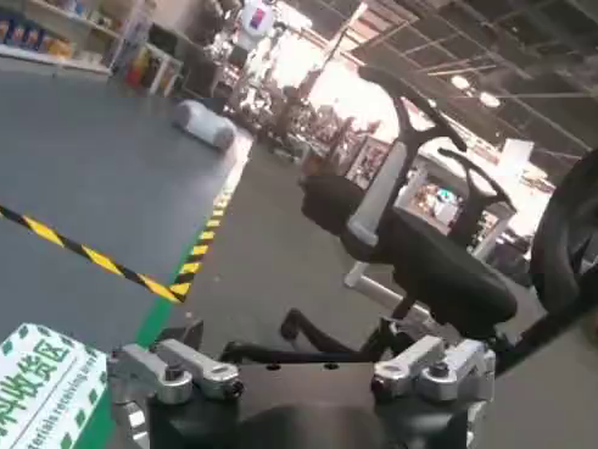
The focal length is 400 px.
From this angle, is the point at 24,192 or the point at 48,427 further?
the point at 24,192

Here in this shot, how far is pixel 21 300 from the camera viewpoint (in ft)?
2.753

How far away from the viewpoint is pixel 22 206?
3.883ft

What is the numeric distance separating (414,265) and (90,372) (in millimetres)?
667

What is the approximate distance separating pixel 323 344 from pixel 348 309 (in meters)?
0.728

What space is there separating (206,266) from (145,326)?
20.78 inches

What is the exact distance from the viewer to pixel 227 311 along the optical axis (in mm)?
1296

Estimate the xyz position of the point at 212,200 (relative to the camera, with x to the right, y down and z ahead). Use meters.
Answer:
(-0.519, -0.141, 2.390)

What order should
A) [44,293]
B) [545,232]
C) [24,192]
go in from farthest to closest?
[24,192] > [44,293] > [545,232]

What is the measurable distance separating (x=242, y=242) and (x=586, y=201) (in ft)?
5.133

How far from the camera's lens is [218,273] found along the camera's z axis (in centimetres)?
152.5

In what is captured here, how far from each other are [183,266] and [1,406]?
2.688 feet

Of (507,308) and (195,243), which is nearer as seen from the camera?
(507,308)

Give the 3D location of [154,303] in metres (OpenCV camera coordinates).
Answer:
(-0.410, 0.221, 1.111)

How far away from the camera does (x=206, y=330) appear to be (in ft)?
3.714

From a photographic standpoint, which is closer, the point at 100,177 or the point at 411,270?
the point at 411,270

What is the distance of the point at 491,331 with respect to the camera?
81.6cm

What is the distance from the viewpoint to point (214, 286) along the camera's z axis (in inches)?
55.51

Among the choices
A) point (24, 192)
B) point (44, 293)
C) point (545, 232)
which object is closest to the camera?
point (545, 232)

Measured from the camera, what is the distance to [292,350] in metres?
1.311

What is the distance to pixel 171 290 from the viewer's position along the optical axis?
122.0 cm

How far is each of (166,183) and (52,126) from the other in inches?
25.21

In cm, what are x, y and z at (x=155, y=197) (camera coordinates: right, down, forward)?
(-68.8, -13.0, 189.3)
